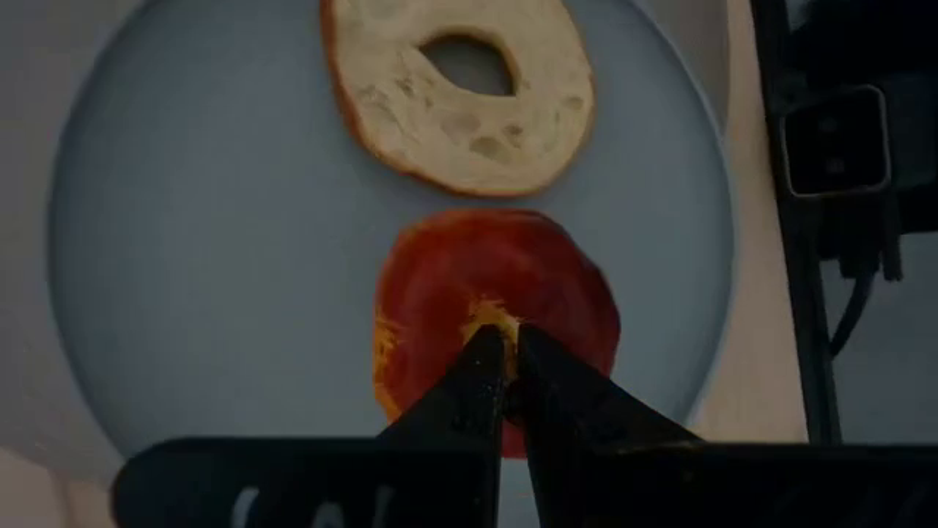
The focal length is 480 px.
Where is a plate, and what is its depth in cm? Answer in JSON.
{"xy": [192, 250], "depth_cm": 18.0}
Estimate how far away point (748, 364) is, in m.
0.245
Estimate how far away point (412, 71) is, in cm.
17.6
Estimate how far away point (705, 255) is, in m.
0.221
